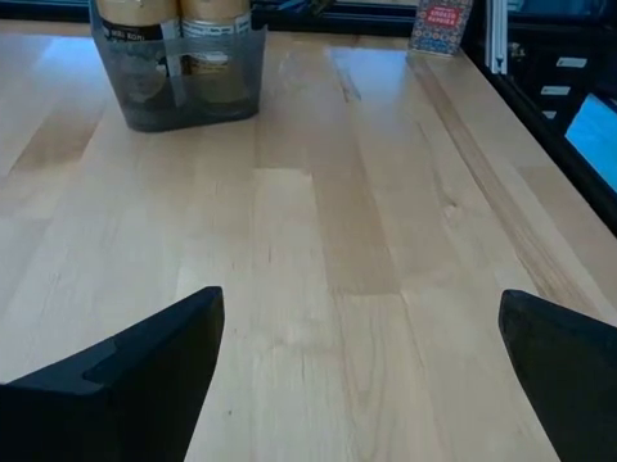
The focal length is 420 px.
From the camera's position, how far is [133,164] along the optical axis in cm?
34.0

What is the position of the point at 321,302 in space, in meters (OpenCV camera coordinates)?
(0.009, 0.045, 0.259)

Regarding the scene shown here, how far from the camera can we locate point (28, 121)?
14.73 inches

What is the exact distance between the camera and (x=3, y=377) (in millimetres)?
212

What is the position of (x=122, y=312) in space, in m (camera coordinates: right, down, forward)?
(-0.109, 0.048, 0.244)

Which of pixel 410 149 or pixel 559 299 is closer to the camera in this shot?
pixel 559 299

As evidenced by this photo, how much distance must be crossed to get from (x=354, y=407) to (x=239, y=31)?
11.69 inches

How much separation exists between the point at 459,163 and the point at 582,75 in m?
0.453

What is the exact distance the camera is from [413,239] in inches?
11.95

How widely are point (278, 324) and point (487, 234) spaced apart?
0.579 ft

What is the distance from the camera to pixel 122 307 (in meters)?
0.246

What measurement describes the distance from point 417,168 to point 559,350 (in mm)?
298

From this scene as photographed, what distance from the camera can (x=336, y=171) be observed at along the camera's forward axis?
1.163 ft

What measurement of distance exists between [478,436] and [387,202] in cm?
17.9

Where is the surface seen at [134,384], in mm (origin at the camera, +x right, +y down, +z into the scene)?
(-27, 24, 65)

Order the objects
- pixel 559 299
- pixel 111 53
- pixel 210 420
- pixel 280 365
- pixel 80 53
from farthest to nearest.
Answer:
pixel 80 53 → pixel 111 53 → pixel 559 299 → pixel 280 365 → pixel 210 420

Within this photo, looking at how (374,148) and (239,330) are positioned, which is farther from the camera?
(374,148)

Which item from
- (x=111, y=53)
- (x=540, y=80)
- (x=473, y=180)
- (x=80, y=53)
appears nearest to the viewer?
(x=111, y=53)

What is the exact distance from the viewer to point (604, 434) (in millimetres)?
70

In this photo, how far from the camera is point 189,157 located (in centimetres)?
35.3

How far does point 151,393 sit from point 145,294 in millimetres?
198

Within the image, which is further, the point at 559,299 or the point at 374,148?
the point at 374,148

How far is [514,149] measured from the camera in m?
0.400
